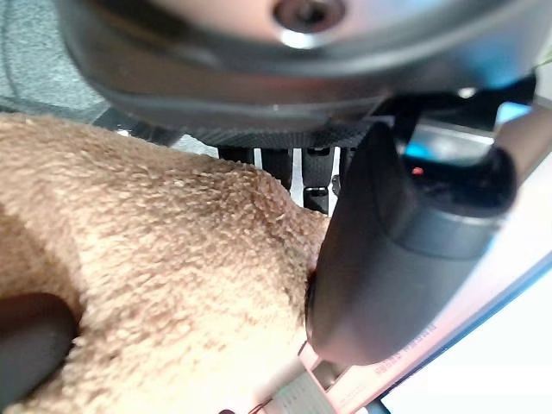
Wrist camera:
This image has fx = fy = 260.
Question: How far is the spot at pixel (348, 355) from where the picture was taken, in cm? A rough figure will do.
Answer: 9 centimeters

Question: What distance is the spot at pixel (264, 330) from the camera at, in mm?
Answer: 85 millimeters

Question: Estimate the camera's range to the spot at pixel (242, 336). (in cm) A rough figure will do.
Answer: 8 centimeters

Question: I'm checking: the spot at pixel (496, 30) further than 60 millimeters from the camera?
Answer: no

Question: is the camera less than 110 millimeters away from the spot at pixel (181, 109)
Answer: yes

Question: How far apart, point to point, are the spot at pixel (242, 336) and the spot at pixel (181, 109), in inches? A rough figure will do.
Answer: 3 inches

